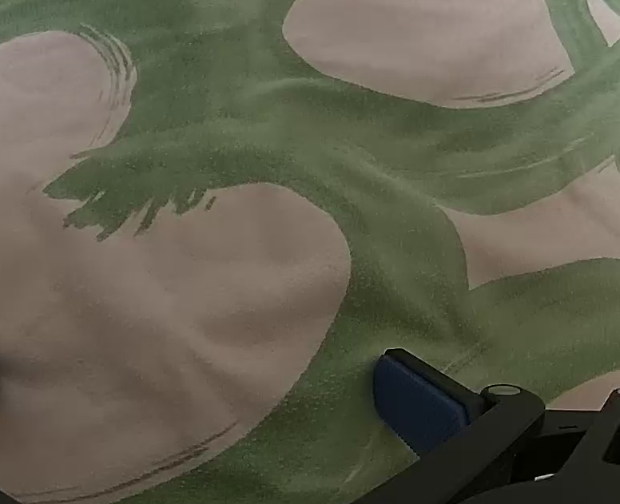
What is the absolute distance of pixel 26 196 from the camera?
0.158 metres

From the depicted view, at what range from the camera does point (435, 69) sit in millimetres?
207

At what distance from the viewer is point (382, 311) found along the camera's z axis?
0.165 m

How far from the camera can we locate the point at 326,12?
209mm

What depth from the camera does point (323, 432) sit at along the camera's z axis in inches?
5.82

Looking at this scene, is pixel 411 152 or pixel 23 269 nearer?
pixel 23 269

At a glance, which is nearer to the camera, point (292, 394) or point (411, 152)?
point (292, 394)

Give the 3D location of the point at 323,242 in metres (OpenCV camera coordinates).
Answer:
(0.004, -0.003, 0.171)

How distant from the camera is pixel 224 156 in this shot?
0.177 meters

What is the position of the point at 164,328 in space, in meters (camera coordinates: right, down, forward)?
(-0.038, 0.020, 0.152)

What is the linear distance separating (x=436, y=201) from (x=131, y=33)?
0.118 metres

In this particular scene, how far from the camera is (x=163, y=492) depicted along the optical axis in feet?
0.440

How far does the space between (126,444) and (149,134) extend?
0.093 metres

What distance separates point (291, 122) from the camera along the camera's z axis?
7.34 inches

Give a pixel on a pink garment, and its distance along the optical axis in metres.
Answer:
(180,180), 0.170 metres

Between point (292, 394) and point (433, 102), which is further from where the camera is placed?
point (433, 102)

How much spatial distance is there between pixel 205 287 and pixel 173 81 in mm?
72

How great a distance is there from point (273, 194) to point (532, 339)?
90mm
